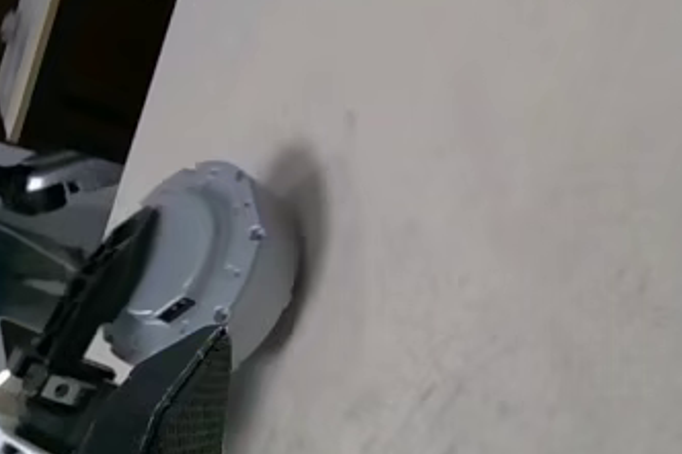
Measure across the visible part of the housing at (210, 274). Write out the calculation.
True size ≈ 6.0 cm
Opposite edges: (151, 255), (290, 300)
Size in the image = √((290 − 151)² + (300 − 255)²) = 146 px
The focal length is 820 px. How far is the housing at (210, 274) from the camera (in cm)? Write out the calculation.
Depth = focal length × true size / size in the image = 820 × 6.0 / 146 = 33.7 cm
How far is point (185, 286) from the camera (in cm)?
31.5
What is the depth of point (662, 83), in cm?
21.1
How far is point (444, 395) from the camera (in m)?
0.246
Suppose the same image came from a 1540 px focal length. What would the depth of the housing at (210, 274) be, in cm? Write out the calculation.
Depth = focal length × true size / size in the image = 1540 × 6.0 / 146 = 63.3 cm
